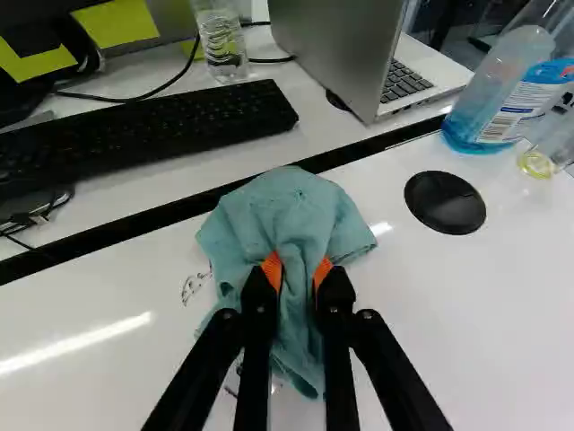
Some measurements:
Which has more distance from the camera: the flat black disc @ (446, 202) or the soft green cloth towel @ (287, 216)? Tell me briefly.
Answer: Probably the flat black disc.
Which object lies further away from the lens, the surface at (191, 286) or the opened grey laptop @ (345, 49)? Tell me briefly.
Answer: The opened grey laptop @ (345, 49) is further away.
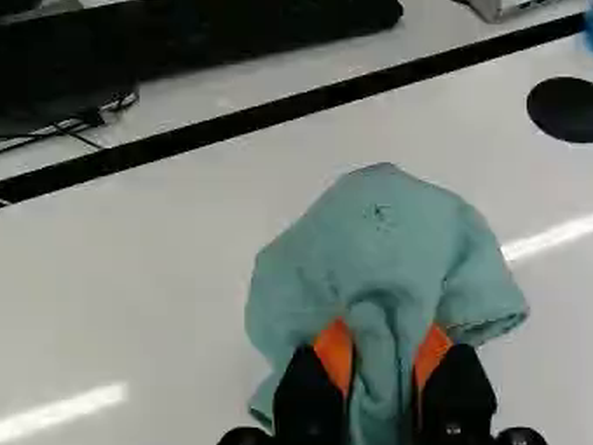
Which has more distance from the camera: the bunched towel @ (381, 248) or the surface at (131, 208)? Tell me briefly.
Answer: Probably the surface at (131, 208).
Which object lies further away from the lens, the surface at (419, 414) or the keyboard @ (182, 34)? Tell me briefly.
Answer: The keyboard @ (182, 34) is further away.
